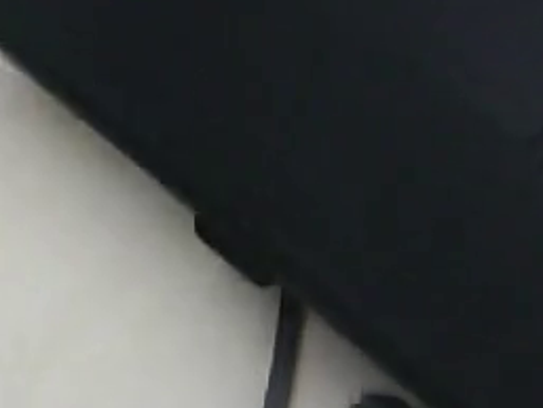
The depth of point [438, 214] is 10.6 inches.
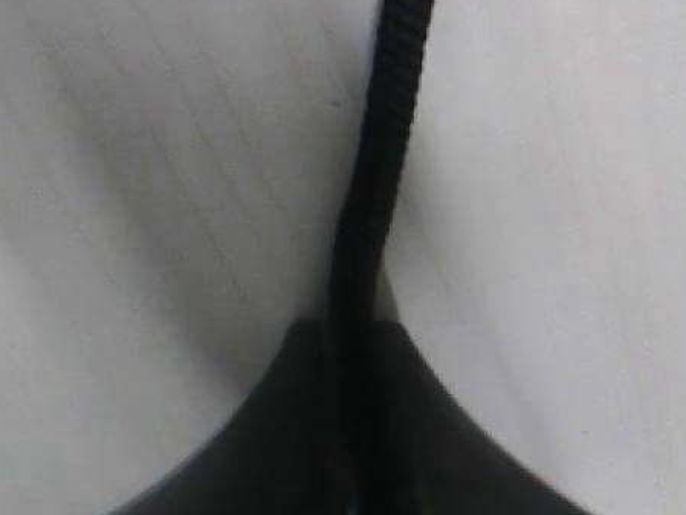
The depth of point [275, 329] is 4.8 inches.
